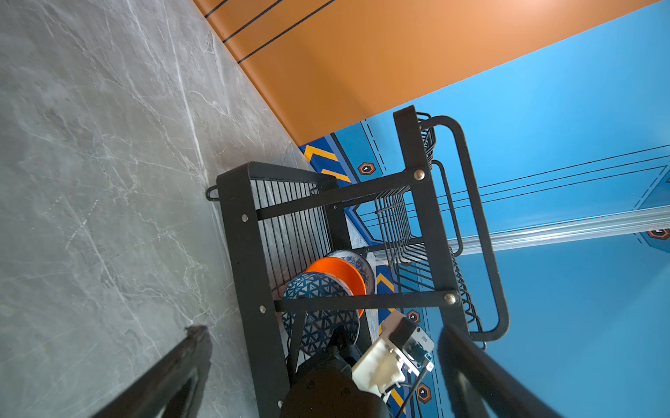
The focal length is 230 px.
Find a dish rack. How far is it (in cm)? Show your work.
Pixel: (282, 205)
Edges: (237, 298), (483, 212)
Span in pixels = sqrt((483 - 237)**2 + (298 - 212)**2) = 261 px
Real span ~ 25.7 cm
Depth = focal length * real span / span in pixels = 230 * 25.7 / 261 = 22.6 cm
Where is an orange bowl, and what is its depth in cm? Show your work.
Pixel: (333, 266)
Edges: (315, 261), (365, 285)
Span in pixels = sqrt((365 - 315)**2 + (285 - 261)**2) = 55 px
Real span ~ 8.9 cm
Depth = focal length * real span / span in pixels = 230 * 8.9 / 55 = 37.2 cm
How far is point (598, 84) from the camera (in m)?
0.427
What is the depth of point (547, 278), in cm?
70.4
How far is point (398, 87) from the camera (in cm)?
44.3
